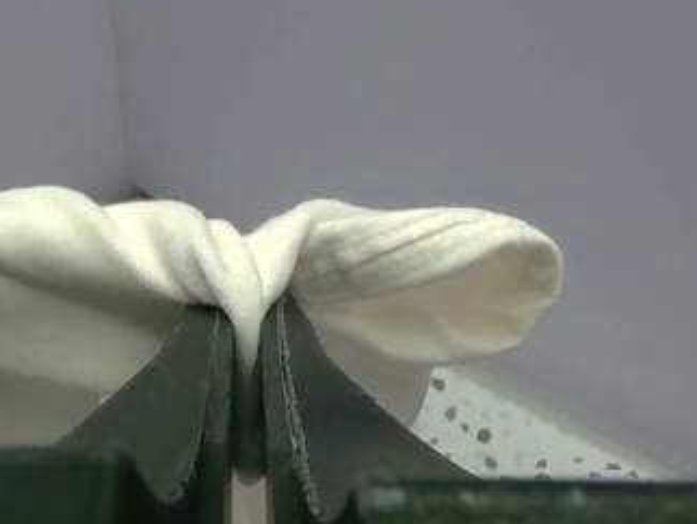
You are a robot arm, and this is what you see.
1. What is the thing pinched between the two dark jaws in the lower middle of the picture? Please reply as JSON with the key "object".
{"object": "cream-coloured cloth"}
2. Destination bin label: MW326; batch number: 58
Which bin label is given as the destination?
The destination bin label is MW326.
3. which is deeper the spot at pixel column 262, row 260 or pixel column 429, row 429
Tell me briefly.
Pixel column 429, row 429 is deeper.
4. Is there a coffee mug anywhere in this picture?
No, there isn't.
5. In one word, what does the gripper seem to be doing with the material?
Grasping
